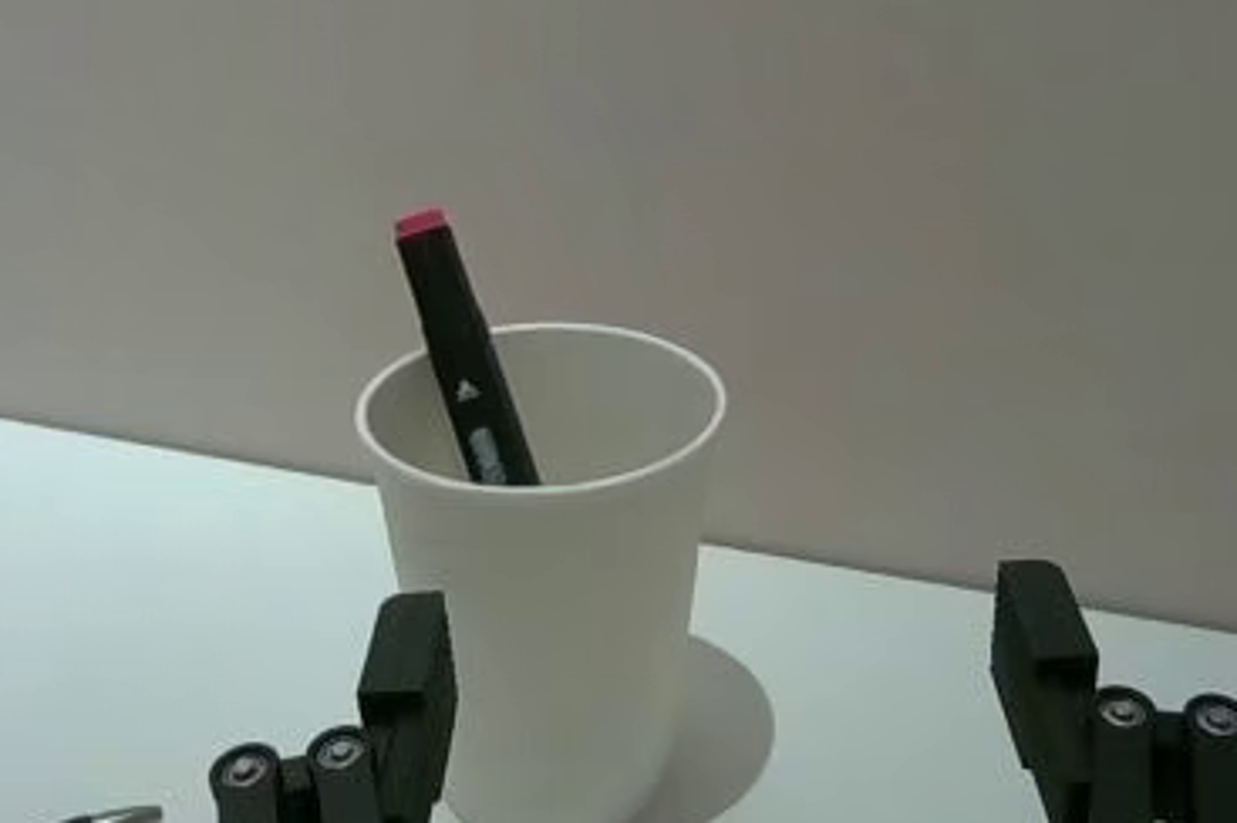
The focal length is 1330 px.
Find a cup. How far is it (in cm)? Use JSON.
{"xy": [567, 578], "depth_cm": 29.0}
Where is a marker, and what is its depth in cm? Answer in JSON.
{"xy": [453, 328], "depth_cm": 33.5}
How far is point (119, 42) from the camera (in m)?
0.461
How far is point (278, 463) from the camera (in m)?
0.509
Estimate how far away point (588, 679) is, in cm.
30.5
